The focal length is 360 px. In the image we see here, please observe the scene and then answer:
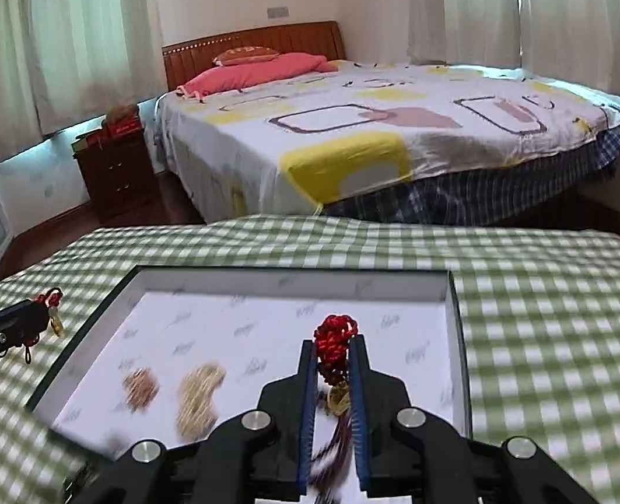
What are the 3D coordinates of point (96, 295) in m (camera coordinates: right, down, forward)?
(-0.272, 0.053, 0.394)

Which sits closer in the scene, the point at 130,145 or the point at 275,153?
the point at 275,153

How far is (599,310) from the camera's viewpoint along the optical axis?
9.98 inches

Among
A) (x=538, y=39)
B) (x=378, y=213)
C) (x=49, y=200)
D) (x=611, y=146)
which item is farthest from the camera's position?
(x=49, y=200)

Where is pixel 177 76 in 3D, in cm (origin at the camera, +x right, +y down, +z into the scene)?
(-89.8, -117.5, 207.6)

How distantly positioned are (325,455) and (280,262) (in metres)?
0.224

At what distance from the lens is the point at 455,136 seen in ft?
1.990

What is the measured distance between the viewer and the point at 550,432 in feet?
0.577

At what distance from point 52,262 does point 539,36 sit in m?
1.835

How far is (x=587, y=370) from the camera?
0.207m

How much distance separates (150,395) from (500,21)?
71.53 inches

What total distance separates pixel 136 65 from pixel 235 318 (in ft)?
7.469

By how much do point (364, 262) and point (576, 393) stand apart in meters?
0.233

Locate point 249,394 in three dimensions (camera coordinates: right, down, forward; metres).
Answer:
(-0.046, 0.105, 0.249)

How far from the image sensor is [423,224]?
0.598m

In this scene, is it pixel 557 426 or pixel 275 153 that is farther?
pixel 275 153

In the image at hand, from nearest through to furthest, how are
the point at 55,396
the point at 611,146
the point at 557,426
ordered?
the point at 557,426
the point at 55,396
the point at 611,146

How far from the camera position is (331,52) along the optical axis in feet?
8.253

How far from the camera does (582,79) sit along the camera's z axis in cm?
100.5

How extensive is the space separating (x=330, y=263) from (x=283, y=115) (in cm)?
54.6

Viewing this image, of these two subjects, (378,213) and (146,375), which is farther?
(378,213)

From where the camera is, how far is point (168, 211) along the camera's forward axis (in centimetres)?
190.0

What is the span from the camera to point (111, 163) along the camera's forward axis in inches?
72.33
